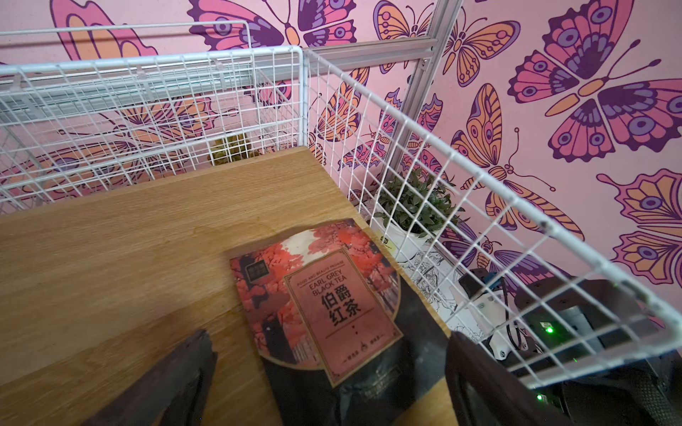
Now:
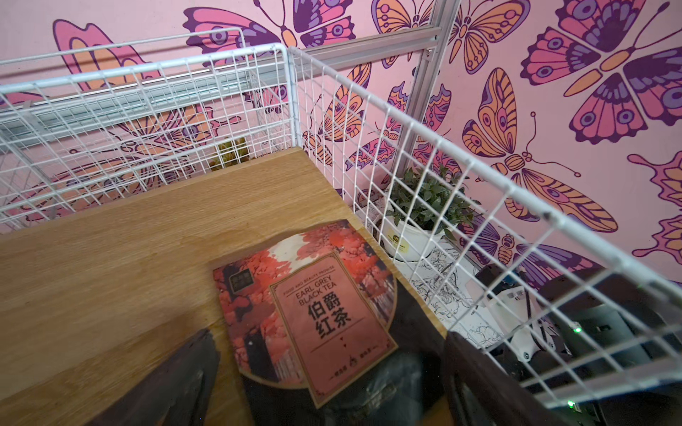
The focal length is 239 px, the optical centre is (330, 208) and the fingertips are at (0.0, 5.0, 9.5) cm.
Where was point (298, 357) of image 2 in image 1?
[314, 342]
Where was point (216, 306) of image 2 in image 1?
[232, 293]
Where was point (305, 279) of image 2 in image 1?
[317, 272]
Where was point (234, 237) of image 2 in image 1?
[245, 229]
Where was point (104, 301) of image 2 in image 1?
[120, 285]
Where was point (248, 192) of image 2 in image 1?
[258, 187]
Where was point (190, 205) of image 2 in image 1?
[200, 196]
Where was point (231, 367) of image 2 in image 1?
[251, 350]
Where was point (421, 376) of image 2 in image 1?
[423, 361]
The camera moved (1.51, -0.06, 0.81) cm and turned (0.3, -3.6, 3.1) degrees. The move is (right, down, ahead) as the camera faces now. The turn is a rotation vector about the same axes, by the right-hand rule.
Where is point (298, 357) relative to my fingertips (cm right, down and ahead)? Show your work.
Match in image 1: (314, 342)
Lens distortion: small
Corrected for the turn = (314, 342) rotated by (-0.3, 3.6, -3.1) degrees = (336, 344)
Shift in x = 336 - 298 = 38 px
Pixels from centre = 336 - 330 = 6 px
Depth = (focal length · move right - pixels from centre · move ahead) / shift = (239 · 1.51 - 6 · 0.81) / 38 = (360.89 - 4.86) / 38 = 356.03 / 38 = 9.4 cm
Right of the camera ≈ -1.2 cm
Down from the camera ≈ 5.5 cm
Offset = (right, down, depth) - fingertips = (-1.2, 5.5, 9.4) - (0.0, 5.0, 9.5) = (-1.2, 0.5, -0.1) cm
Between the fingers? yes
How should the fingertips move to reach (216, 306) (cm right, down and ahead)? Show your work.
Match in image 1: (232, 293)
Lens distortion: small
Corrected for the turn = (232, 293) rotated by (-0.3, 3.6, -3.1) degrees = (254, 297)
Shift in x = 254 - 216 = 38 px
Pixels from centre = 254 - 330 = -76 px
Depth = (focal length · move right - pixels from centre · move ahead) / shift = (239 · 1.51 - (-76) · 0.81) / 38 = (360.89 - (-61.56)) / 38 = 422.45 / 38 = 11.1 cm
Right of the camera ≈ -5.3 cm
Down from the camera ≈ 4.2 cm
Offset = (right, down, depth) - fingertips = (-5.3, 4.2, 11.1) - (0.0, 5.0, 9.5) = (-5.3, -0.8, 1.6) cm
Between the fingers? no
